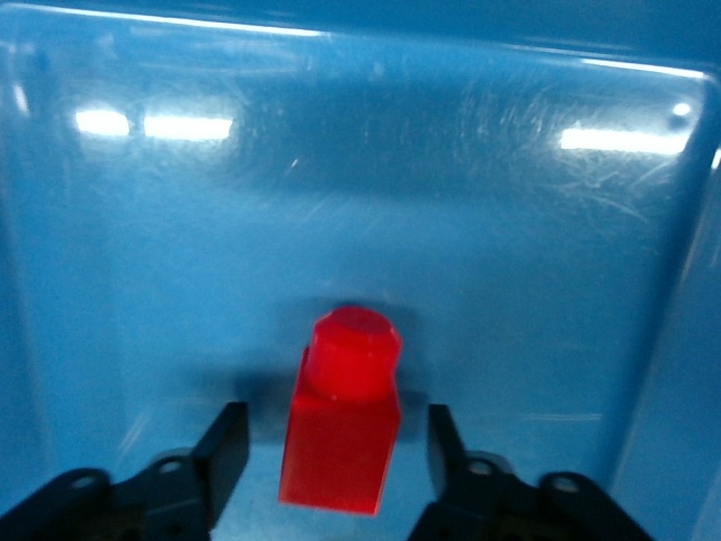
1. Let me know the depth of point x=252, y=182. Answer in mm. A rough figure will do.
131 mm
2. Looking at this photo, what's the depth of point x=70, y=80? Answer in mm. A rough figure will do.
120 mm
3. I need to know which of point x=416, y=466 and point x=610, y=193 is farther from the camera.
point x=416, y=466
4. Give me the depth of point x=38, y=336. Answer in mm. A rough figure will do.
144 mm
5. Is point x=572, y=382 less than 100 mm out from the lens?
no
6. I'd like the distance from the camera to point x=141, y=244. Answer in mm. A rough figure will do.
136 mm
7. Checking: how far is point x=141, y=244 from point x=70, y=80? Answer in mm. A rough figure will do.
48 mm
